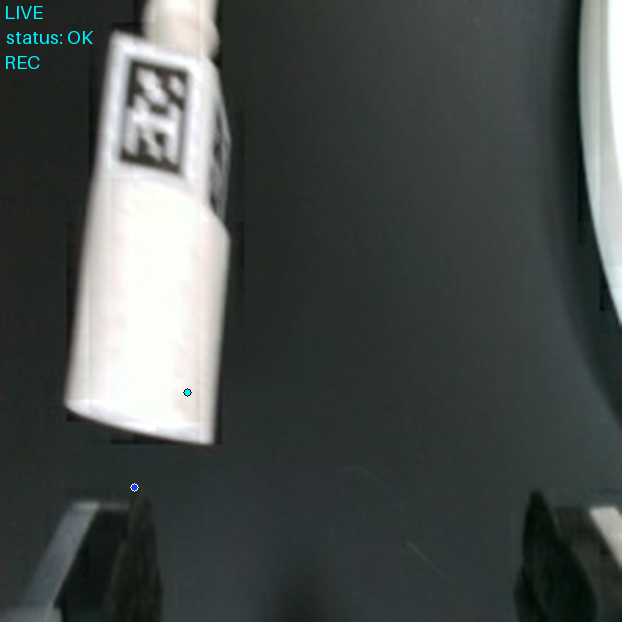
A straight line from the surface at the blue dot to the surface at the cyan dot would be two inches long.
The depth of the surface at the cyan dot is five inches.
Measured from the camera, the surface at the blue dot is six inches away.
